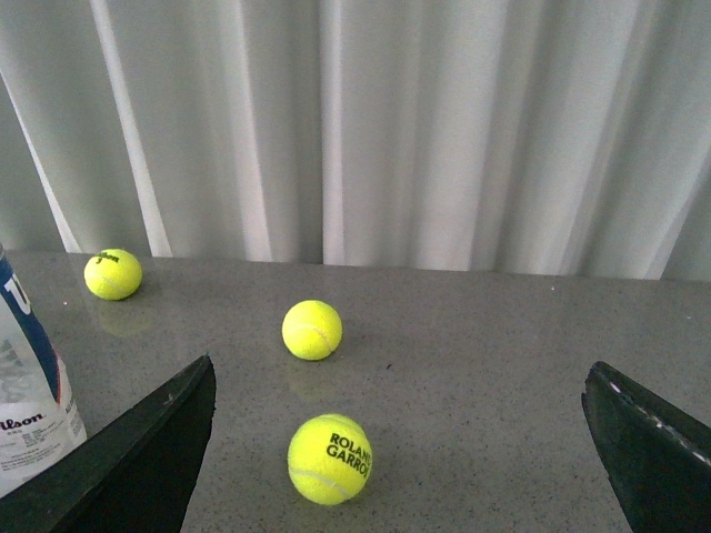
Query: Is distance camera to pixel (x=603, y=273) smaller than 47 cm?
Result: no
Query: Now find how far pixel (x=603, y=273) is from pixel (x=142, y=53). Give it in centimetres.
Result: 75.4 cm
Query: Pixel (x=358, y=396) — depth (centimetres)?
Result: 45.6 cm
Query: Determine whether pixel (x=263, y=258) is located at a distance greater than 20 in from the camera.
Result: yes
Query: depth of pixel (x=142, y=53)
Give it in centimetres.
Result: 53.8 cm
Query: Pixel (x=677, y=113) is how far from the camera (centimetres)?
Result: 58.0 cm
